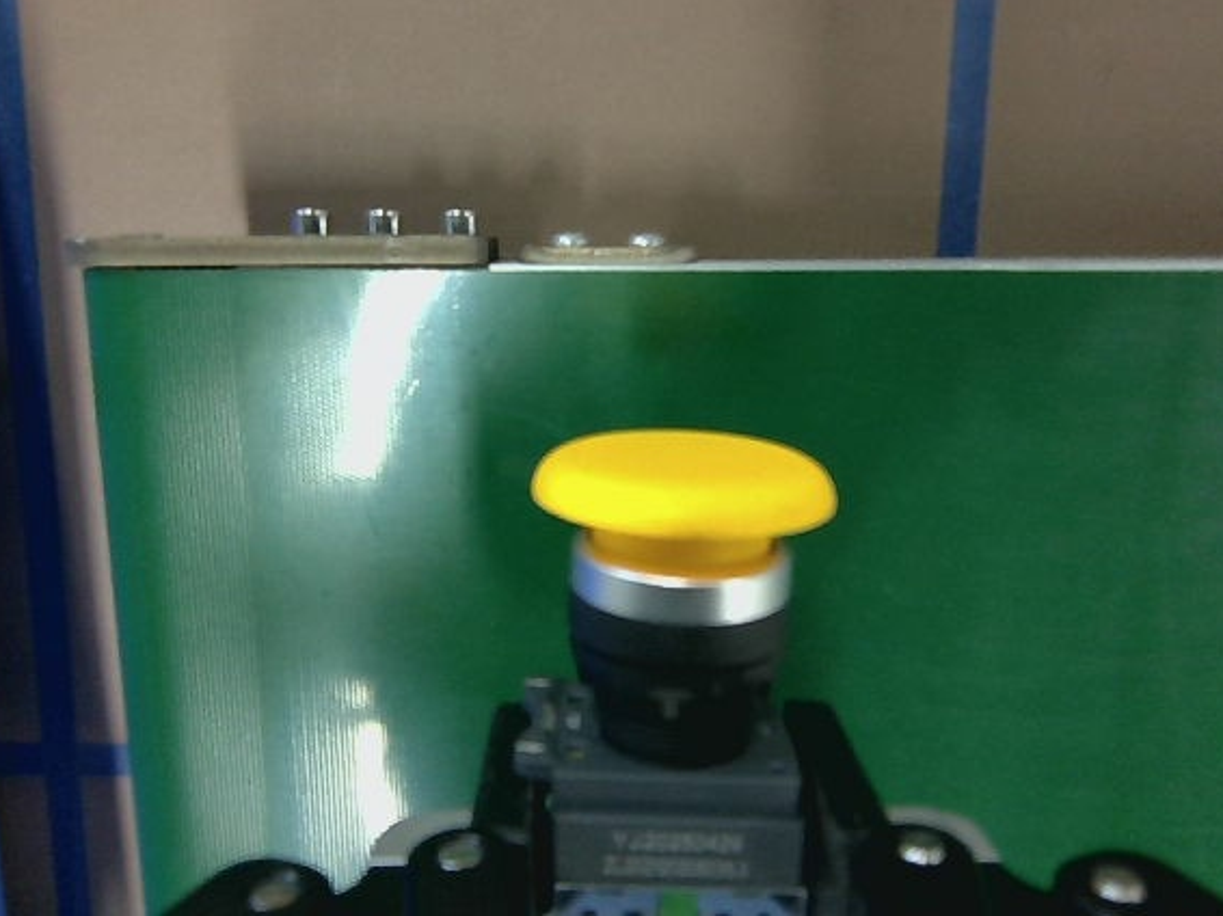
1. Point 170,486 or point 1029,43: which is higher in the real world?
Point 170,486.
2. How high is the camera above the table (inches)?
10.2 inches.
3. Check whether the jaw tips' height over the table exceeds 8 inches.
Nope.
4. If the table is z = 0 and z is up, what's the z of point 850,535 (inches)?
2.7 inches.
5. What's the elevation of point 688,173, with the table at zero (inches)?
0.0 inches.
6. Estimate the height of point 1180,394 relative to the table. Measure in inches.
2.7 inches.
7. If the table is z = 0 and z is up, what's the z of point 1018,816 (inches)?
2.7 inches.
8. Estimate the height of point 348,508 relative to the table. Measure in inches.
2.7 inches.
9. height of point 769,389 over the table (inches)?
2.7 inches.
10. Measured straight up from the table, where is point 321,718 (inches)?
2.7 inches.
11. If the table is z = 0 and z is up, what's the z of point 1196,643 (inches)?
2.7 inches.
